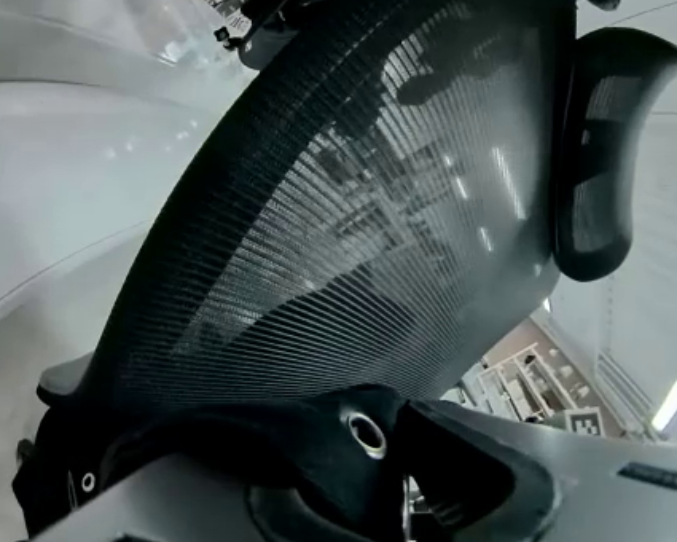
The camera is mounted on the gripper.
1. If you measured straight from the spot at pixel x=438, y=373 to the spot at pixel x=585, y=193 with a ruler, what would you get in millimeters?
around 313 mm
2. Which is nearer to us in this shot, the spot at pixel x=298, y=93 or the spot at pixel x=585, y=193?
the spot at pixel x=298, y=93
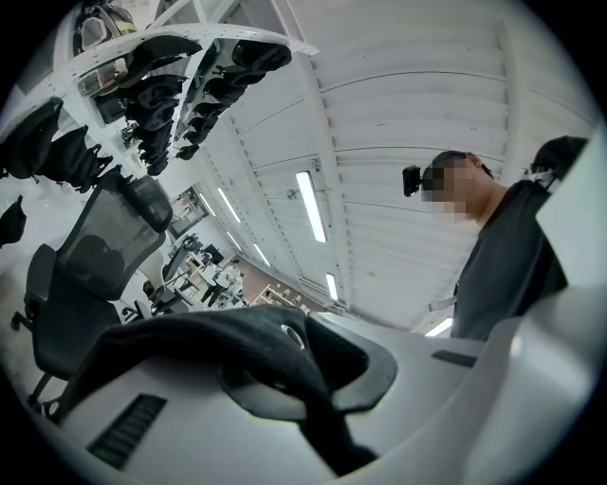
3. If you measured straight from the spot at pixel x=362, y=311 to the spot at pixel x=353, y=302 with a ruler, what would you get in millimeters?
around 474 mm
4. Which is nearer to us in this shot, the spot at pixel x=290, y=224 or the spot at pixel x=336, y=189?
the spot at pixel x=336, y=189
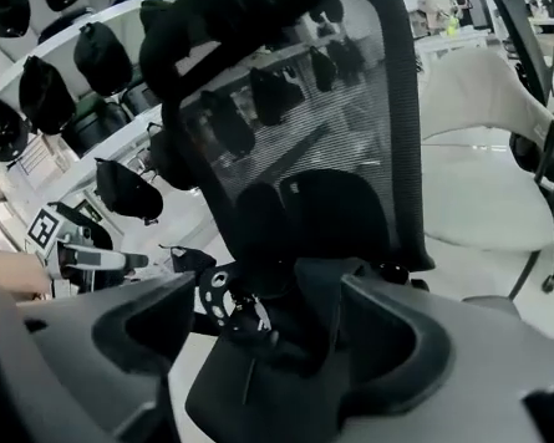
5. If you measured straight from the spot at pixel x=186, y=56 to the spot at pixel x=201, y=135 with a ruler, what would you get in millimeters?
around 166 mm
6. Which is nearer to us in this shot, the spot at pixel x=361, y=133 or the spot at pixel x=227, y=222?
the spot at pixel x=361, y=133
